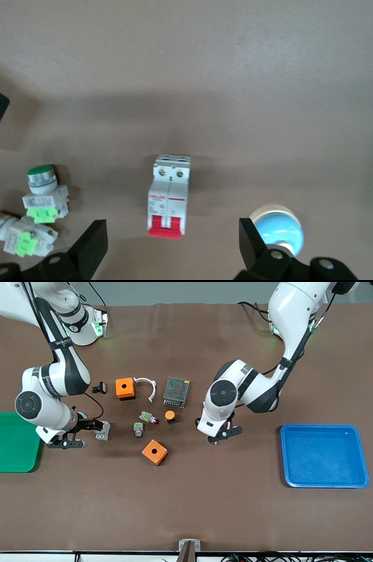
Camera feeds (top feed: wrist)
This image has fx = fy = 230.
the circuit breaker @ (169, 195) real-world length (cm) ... 8.9
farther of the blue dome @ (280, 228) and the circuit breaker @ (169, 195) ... blue dome
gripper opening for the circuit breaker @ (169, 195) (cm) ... 3.7
